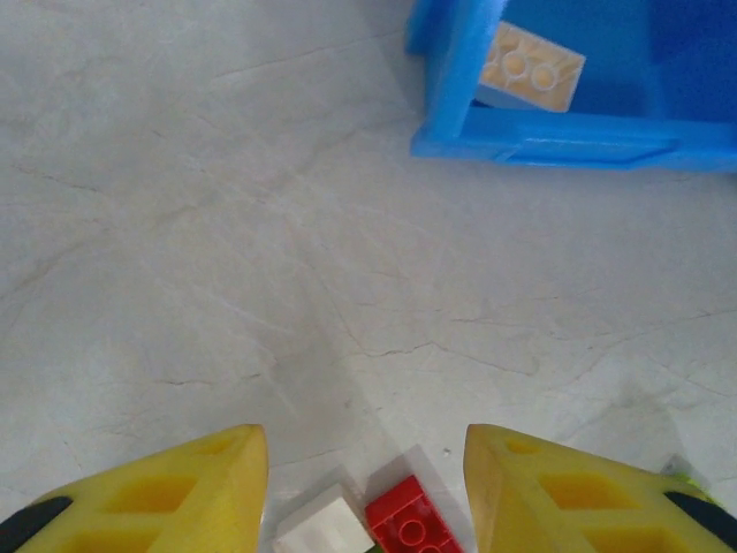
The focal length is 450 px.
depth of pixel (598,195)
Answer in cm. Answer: Somewhere near 25.1 centimeters.
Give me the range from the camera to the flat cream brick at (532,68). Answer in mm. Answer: It's 215 millimeters away.
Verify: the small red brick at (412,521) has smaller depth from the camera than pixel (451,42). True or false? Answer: false
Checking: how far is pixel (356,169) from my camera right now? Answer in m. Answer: About 0.233 meters.
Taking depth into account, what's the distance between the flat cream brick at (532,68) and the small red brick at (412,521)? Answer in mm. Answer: Just about 228 millimeters.
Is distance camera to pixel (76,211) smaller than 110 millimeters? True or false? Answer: false
